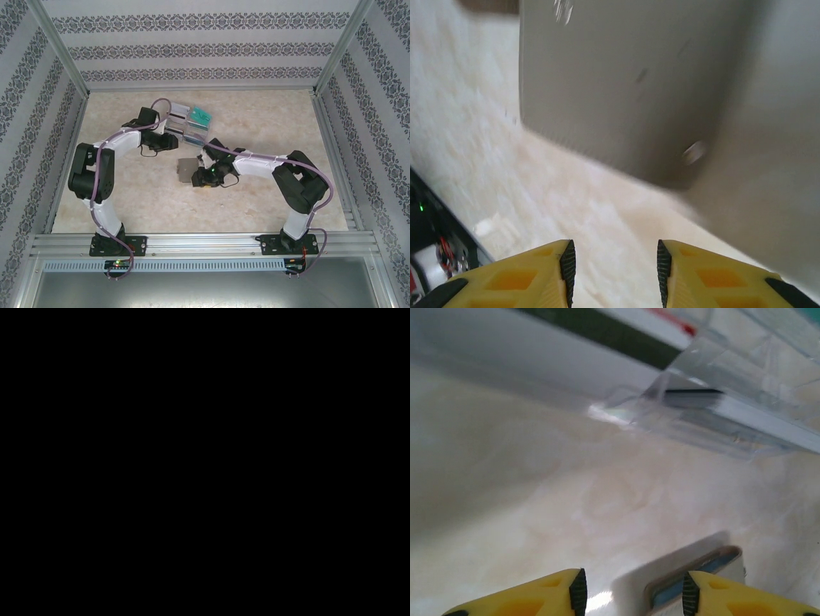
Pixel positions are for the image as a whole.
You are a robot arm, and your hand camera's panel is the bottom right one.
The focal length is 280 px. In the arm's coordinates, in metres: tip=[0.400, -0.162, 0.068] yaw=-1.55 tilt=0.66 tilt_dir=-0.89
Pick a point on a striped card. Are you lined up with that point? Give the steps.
Striped card: at (616, 332)
Going straight down, the gripper lands at: (580, 544)
Gap right in the image ≈ -0.004 m
Gap up in the image ≈ 0.082 m
Image right, in the arm's axes = (cos(yaw), sin(yaw)) = (cos(-1.55), sin(-1.55)) = (0.021, -1.000)
Image up, in the arm's axes = (-sin(yaw), cos(yaw)) = (1.000, 0.021)
Move = gap right · image right + gap up · image up = -0.004 · (0.021, -1.000) + 0.082 · (1.000, 0.021) = (0.082, 0.006) m
New position = tip + move = (0.400, -0.162) + (0.082, 0.006) = (0.482, -0.156) m
Distance to move = √(0.082² + 0.006²) = 0.082 m
Lined up (within 0.02 m)? 0.082 ≥ 0.02, so no
